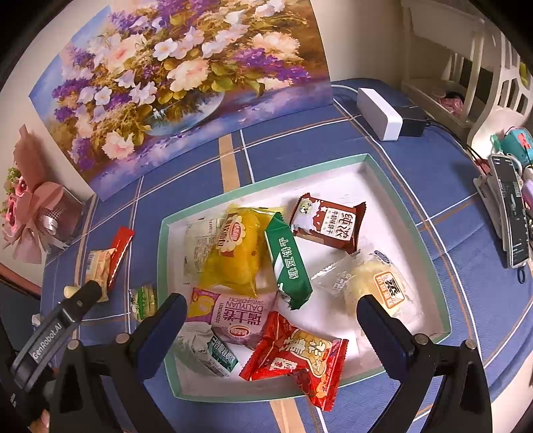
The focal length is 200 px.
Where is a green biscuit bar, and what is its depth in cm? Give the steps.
Location: (288, 263)
Endpoints: (272, 266), (300, 256)
Size in the image = sqrt((300 - 272)^2 + (266 - 256)^2) = 30 px
Actual size: about 2.6 cm
Distance = focal length * actual size / size in the image = 200 * 2.6 / 30 = 17.3 cm
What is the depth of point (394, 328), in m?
0.068
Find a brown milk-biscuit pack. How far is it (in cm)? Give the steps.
Location: (328, 225)
Endpoints: (291, 214), (360, 228)
Size in the image = sqrt((360 - 291)^2 + (228 - 214)^2) = 70 px
Actual size: about 7.5 cm
Distance = focal length * actual size / size in the image = 200 * 7.5 / 70 = 21.4 cm
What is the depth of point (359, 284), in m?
0.150
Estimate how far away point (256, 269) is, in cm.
19.3
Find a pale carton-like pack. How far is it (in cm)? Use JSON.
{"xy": [213, 353], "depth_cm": 15.3}
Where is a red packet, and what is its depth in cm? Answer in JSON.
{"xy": [296, 360], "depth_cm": 12.5}
